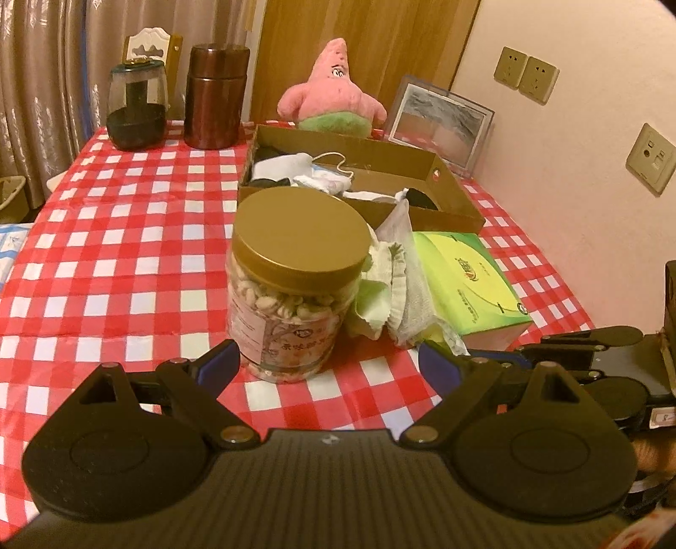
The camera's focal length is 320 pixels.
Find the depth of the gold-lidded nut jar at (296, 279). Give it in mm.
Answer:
It's 180 mm away.
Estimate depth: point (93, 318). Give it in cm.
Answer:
24.9 cm from the camera.
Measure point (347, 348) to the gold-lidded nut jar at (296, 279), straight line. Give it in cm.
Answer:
I get 14.2 cm.
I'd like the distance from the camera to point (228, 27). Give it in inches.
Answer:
Close to 42.1 in.
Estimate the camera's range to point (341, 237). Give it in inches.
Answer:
Around 8.1 in.
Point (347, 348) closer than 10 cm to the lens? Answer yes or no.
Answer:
no
